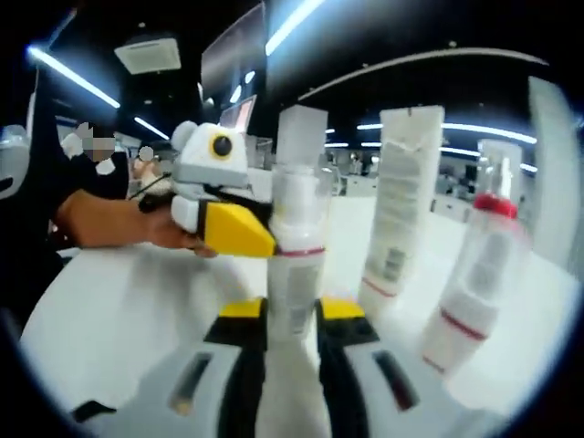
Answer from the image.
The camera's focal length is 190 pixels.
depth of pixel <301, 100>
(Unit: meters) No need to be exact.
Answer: It's 4.34 m away.
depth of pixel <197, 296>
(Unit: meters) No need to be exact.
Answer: It's 0.16 m away.
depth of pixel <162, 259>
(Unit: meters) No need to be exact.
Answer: It's 0.22 m away.
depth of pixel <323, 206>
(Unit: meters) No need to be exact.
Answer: It's 0.10 m away.
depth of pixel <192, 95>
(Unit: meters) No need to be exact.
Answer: It's 3.41 m away.
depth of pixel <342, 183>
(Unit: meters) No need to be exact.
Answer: It's 3.33 m away.
